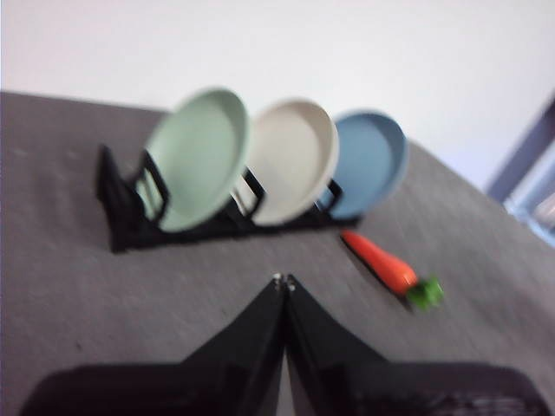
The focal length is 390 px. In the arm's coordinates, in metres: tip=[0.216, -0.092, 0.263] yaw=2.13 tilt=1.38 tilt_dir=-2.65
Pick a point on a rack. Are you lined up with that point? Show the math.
Rack: pixel (131, 217)
Going straight down, the gripper lands: below the image
Gap right in the image ≈ -0.124 m
Gap up in the image ≈ 0.310 m
Image right, in the arm's axes = (cos(yaw), sin(yaw)) = (cos(2.13), sin(2.13)) = (-0.531, 0.848)
Image up, in the arm's axes = (-sin(yaw), cos(yaw)) = (-0.848, -0.531)
Move = gap right · image right + gap up · image up = -0.124 · (-0.531, 0.848) + 0.310 · (-0.848, -0.531) = (-0.197, -0.270) m
Target = tip + move = (0.216, -0.092) + (-0.197, -0.270) = (0.019, -0.362) m
Distance to move = √((-0.197)² + (-0.270)²) = 0.334 m
Lined up (within 0.02 m)? 0.334 ≥ 0.02, so no
